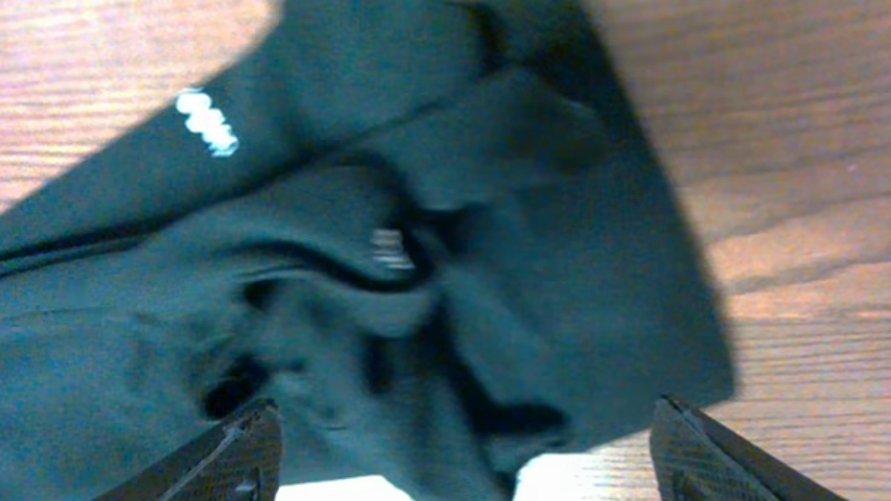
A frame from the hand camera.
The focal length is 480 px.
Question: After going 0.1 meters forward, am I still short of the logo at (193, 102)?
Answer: Yes.

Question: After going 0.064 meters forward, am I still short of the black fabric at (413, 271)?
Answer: Yes.

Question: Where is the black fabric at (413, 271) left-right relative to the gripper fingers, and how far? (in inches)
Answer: 0.8 to the left

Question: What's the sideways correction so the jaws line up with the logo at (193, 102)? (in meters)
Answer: 0.132 to the left

